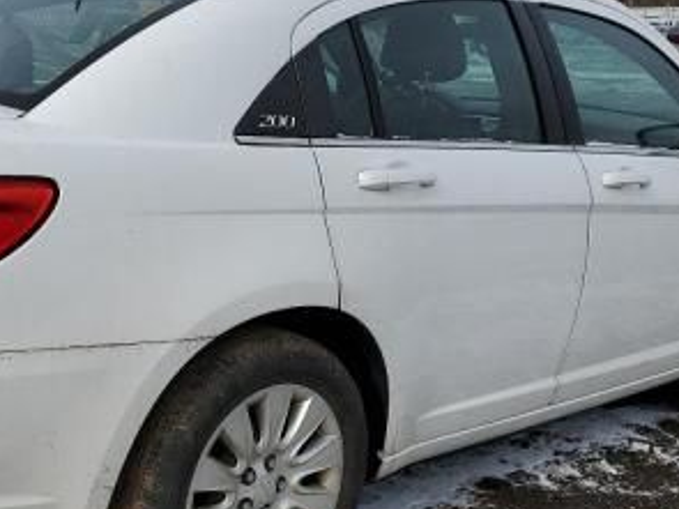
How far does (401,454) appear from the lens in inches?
124

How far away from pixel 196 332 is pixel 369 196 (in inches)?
24.6

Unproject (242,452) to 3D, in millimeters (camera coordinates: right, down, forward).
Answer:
(-220, 453, 2640)

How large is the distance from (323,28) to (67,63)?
2.18ft

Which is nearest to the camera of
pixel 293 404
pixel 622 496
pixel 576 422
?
pixel 293 404

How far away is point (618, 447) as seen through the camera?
4.33 metres

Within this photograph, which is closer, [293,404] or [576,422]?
[293,404]

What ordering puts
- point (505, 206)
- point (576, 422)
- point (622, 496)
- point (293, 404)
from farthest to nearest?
1. point (576, 422)
2. point (622, 496)
3. point (505, 206)
4. point (293, 404)

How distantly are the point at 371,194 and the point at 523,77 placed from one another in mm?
904

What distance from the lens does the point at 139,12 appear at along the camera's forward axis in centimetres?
277

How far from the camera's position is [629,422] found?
4.65 m

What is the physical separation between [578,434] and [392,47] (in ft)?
6.39

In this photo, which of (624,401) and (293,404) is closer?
(293,404)

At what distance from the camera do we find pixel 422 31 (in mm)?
3260

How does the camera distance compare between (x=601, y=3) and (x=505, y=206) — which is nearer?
(x=505, y=206)

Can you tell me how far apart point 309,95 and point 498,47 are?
2.99 feet

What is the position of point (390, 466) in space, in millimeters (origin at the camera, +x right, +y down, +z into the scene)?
(136, 570, 3133)

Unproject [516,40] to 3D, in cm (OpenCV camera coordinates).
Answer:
(51, -62, 357)

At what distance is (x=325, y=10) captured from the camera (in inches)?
116

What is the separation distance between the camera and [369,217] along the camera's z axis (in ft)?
9.31

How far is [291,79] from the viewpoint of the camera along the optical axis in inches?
109

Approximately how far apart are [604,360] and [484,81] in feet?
3.35

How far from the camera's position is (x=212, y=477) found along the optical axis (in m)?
2.58
